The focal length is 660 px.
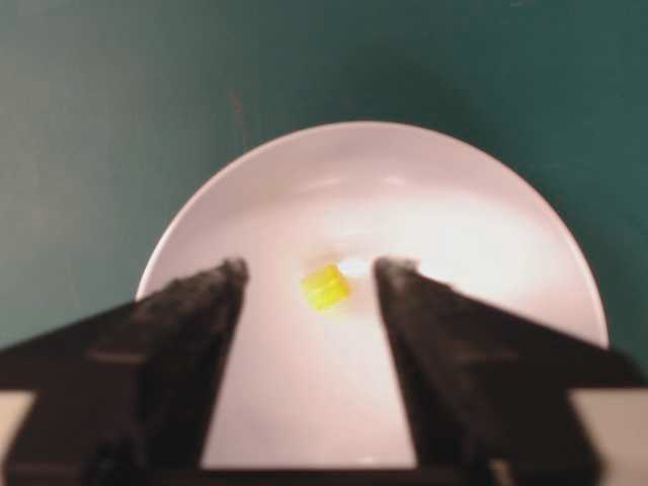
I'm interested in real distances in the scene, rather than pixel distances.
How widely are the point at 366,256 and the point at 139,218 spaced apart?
98 mm

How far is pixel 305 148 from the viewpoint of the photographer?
235mm

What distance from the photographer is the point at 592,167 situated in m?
0.279

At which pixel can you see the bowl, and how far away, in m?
(486, 213), 0.236 m

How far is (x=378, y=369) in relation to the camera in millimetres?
266

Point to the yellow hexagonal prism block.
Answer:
(325, 288)

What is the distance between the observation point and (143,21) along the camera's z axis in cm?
28.1

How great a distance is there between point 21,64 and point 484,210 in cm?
20.3

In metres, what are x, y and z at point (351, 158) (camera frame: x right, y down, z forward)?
(0.012, -0.035, 0.246)

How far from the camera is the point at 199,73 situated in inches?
11.04

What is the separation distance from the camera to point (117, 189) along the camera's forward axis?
281 mm

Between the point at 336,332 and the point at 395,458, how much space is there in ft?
0.177

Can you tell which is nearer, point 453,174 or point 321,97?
point 453,174

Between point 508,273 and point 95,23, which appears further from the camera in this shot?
point 95,23

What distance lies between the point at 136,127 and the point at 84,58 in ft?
0.121

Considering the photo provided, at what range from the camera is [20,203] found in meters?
0.281

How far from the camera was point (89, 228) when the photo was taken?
0.281 m

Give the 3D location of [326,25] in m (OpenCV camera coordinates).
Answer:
(0.003, -0.096, 0.280)

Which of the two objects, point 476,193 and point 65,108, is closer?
point 476,193
